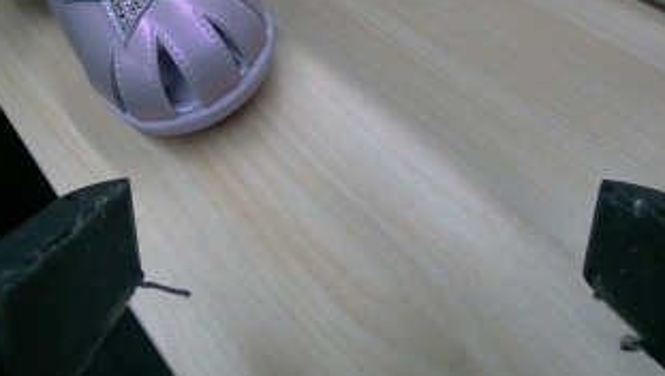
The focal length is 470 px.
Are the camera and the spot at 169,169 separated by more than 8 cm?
Yes

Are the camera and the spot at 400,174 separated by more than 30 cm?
No

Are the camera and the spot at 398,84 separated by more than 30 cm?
No

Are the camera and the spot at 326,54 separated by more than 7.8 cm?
Yes

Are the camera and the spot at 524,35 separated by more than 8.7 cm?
Yes

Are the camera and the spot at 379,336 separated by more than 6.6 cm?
Yes

